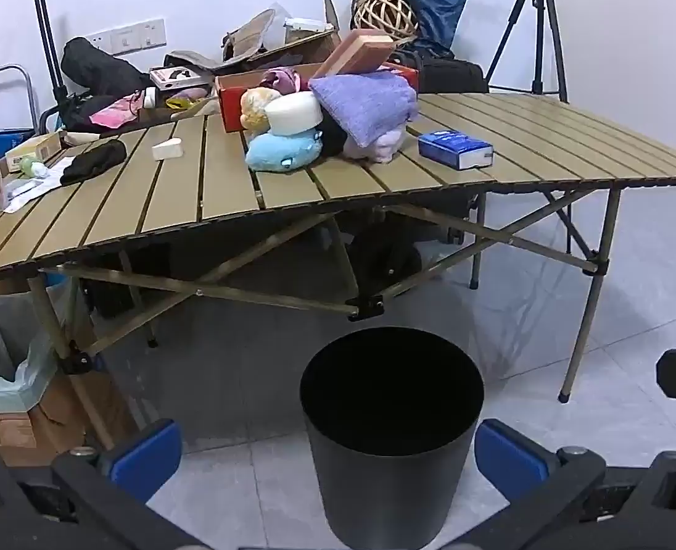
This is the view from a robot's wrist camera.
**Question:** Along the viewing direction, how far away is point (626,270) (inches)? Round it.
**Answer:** 48 in

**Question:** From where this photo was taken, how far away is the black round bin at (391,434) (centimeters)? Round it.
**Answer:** 71 cm

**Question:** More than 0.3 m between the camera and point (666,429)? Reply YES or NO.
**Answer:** YES

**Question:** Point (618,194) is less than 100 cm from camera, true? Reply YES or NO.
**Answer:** YES

